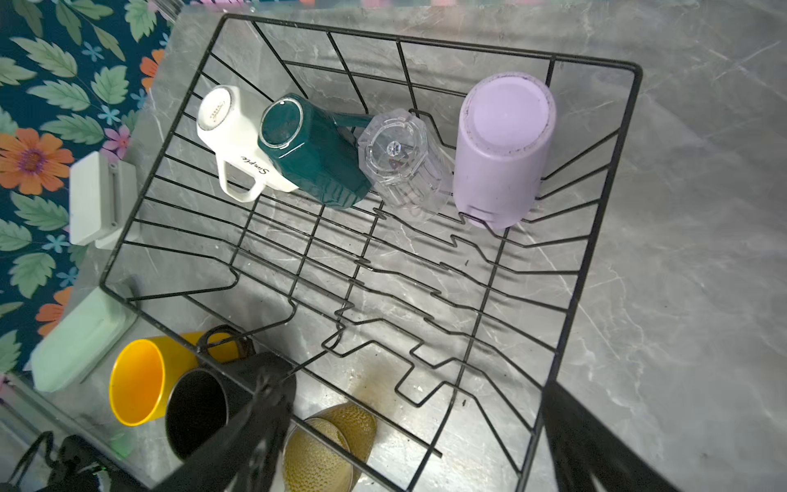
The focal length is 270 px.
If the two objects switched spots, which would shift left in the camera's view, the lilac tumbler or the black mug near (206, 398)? The lilac tumbler.
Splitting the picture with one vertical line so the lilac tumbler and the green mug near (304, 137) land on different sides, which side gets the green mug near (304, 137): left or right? Left.
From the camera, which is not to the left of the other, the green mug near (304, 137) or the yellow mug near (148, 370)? The green mug.
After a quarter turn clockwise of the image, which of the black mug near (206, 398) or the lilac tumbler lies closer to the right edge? The lilac tumbler.
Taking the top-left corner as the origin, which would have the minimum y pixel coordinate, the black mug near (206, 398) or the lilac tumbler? The lilac tumbler.
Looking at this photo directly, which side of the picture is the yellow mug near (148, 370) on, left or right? Left.
